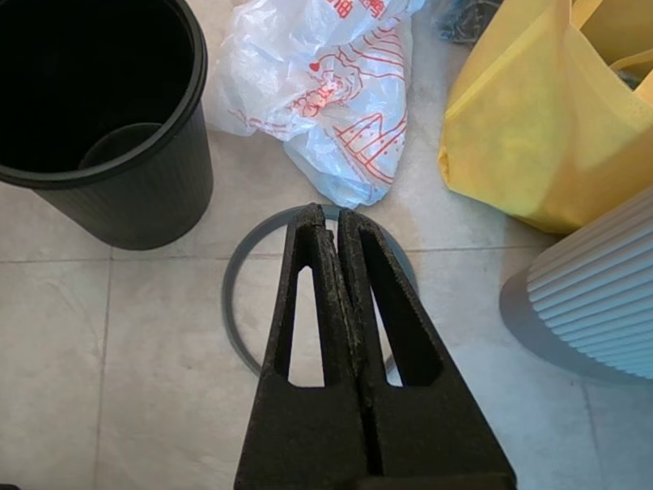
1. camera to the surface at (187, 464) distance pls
61 centimetres
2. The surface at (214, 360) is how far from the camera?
65 centimetres
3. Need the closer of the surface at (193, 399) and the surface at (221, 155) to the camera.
the surface at (193, 399)
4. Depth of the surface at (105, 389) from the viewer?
63 centimetres
